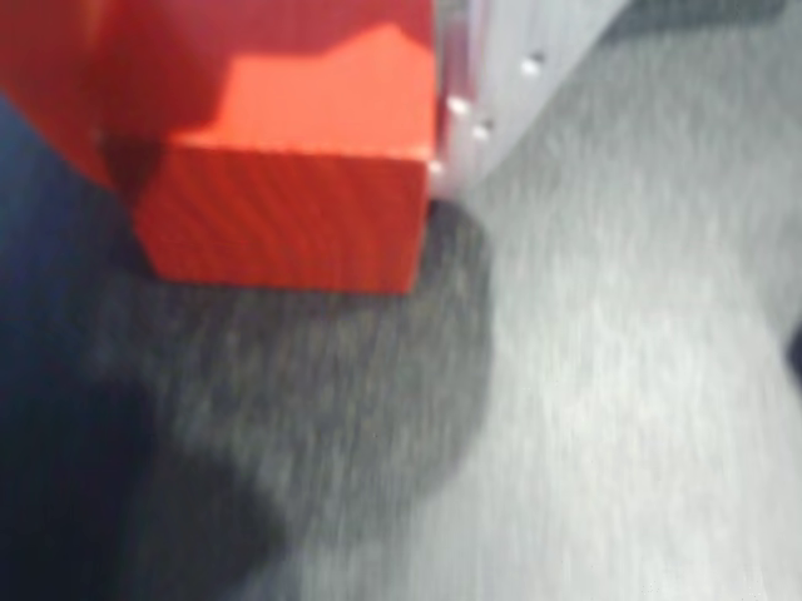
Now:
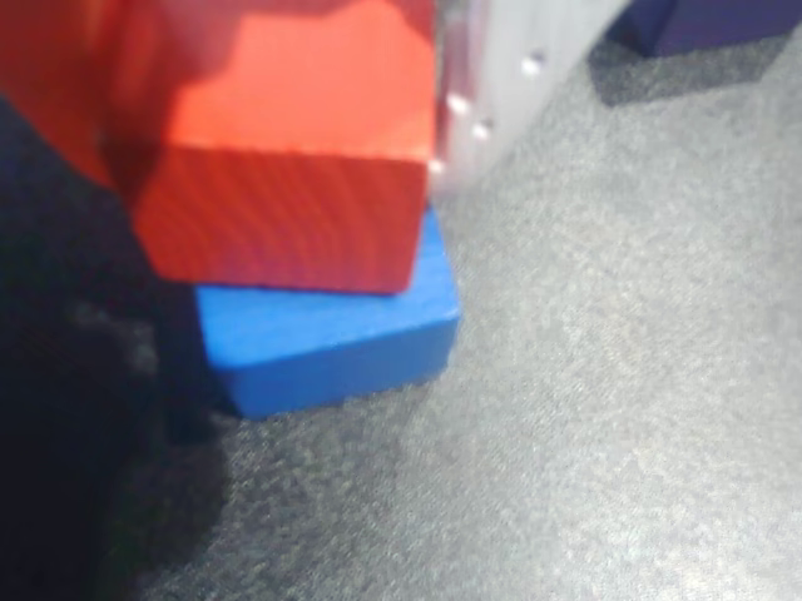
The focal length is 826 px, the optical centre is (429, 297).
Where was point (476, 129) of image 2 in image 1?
moved
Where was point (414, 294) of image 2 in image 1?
moved
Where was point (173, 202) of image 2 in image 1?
moved
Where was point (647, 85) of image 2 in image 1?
out of view
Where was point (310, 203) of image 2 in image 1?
moved
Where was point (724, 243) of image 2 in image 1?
out of view
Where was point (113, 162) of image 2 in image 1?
on the gripper
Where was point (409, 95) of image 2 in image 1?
moved
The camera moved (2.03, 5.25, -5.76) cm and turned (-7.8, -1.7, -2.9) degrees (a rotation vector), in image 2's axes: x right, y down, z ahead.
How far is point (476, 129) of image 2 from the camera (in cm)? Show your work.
In image 1: it moved, so can't triangulate
Estimated depth ≈ 8.9 cm
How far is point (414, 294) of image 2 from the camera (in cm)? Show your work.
In image 1: it moved, so can't triangulate
Estimated depth ≈ 10.5 cm
